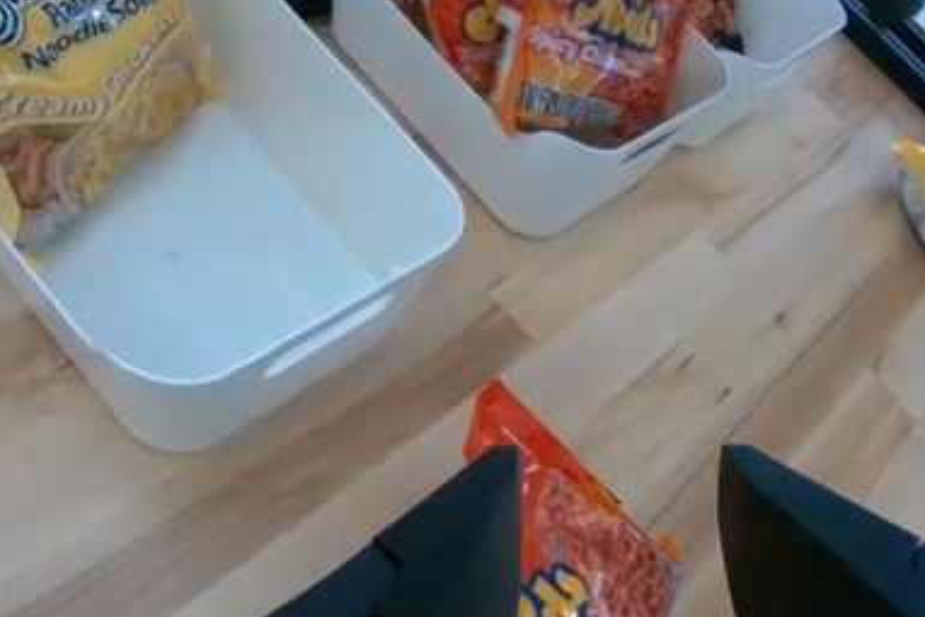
[request] What's the remaining forward stroke to the white bin at pixel 257,250? I need it in cm.
[reply] 25 cm from the fingertips.
[request] Vertical misalignment, gripper frame, to the yellow packet at pixel 10,10: how much and which way? I need it in cm.
[reply] Around 7 cm up, I think.
[request] Quick one: depth of the yellow packet at pixel 10,10? I need it in cm.
[reply] The depth is 25 cm.
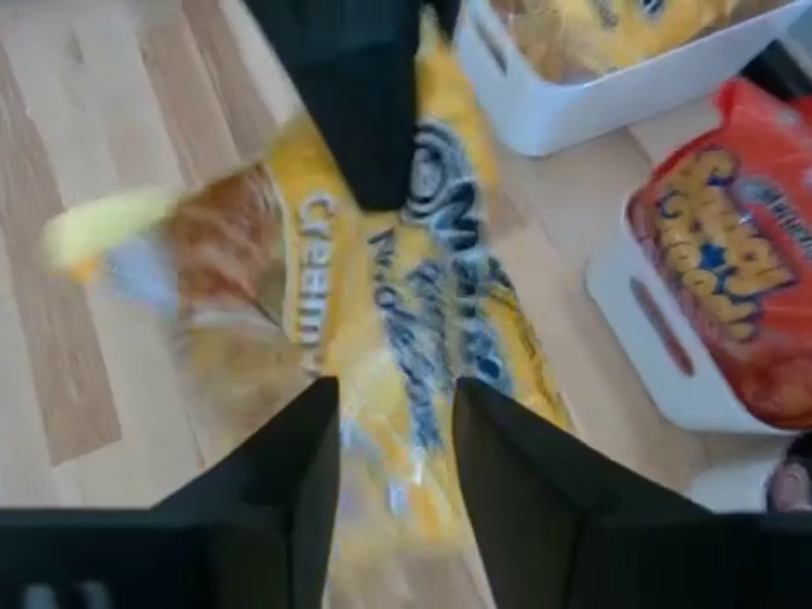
[request] What's the remaining forward stroke to the packet at pixel 755,230? I need it in cm.
[reply] 13 cm from the fingertips.
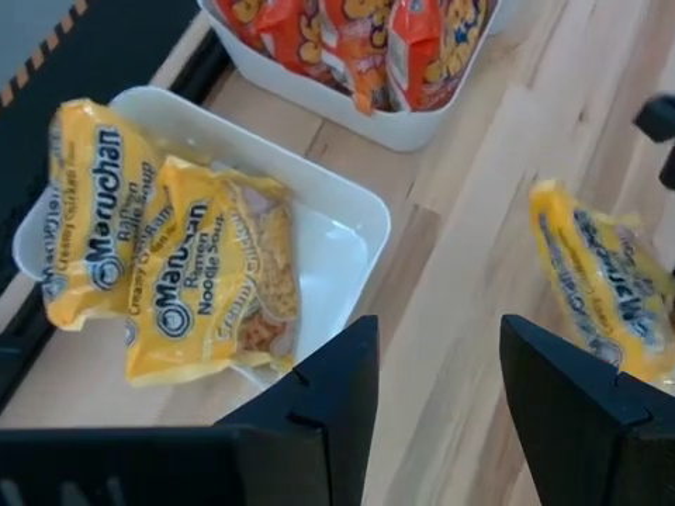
[request] What's the remaining forward stroke to the yellow Maruchan packet at pixel 104,163? I need it in cm.
[reply] 16 cm from the fingertips.
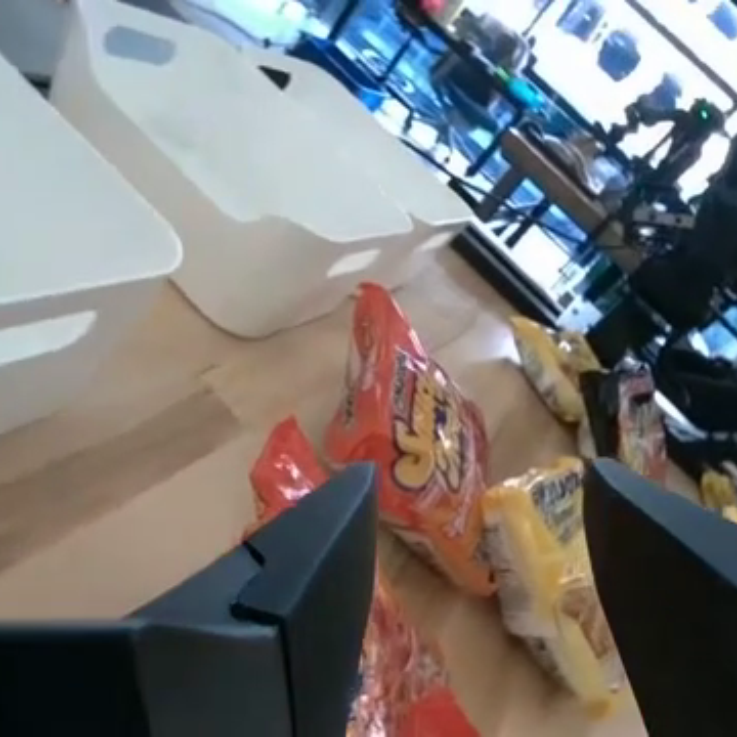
[request] What's the remaining forward stroke to the yellow packet at pixel 537,545? I need it in cm.
[reply] 17 cm from the fingertips.
